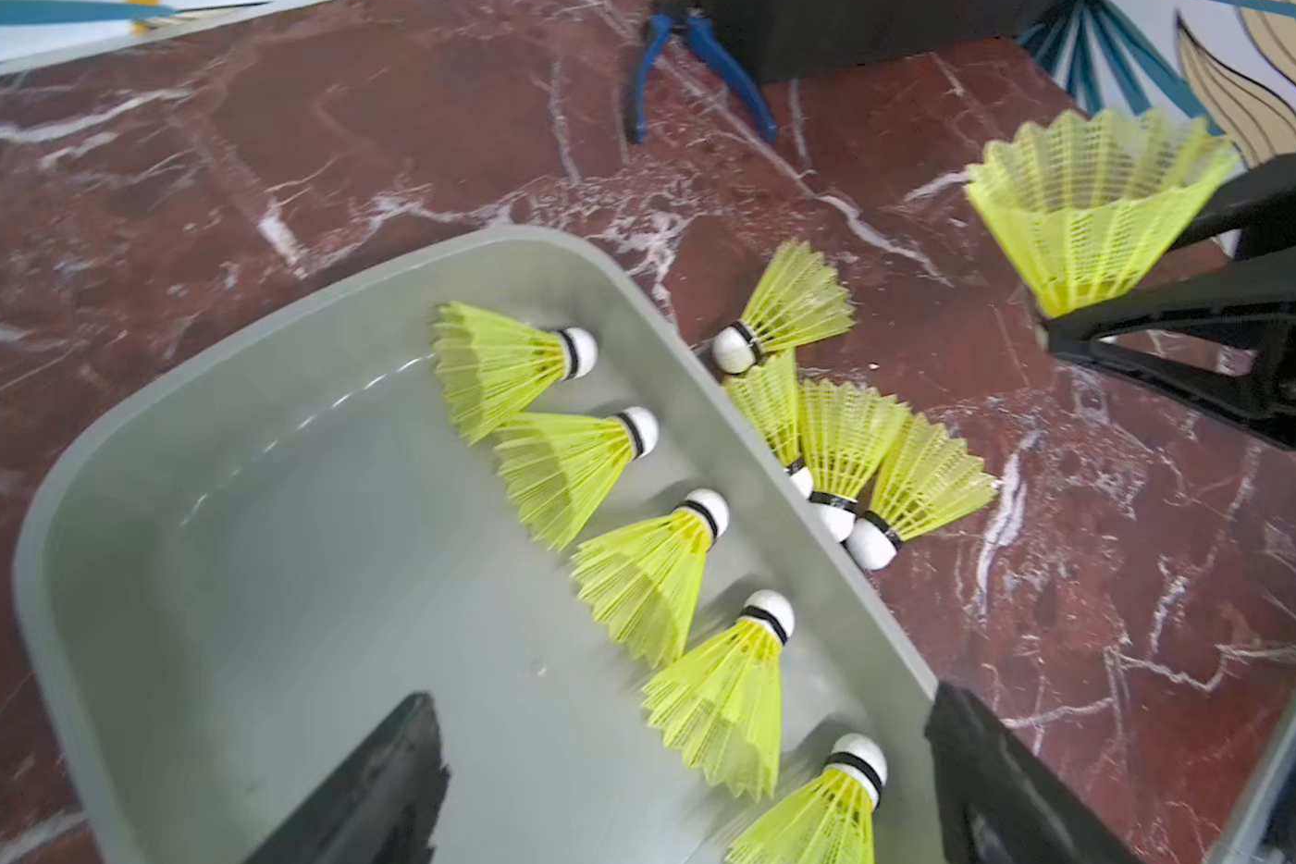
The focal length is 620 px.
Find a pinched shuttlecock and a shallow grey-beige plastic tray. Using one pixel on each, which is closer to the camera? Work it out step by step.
Pinched shuttlecock: at (1085, 214), depth ≈ 19.2 cm
Shallow grey-beige plastic tray: at (277, 561), depth ≈ 28.4 cm
Compare the depths: 19.2 < 28.4
Closer to the camera: pinched shuttlecock
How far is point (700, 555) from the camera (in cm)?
29.5
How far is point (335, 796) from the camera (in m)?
0.072
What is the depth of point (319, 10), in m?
0.427
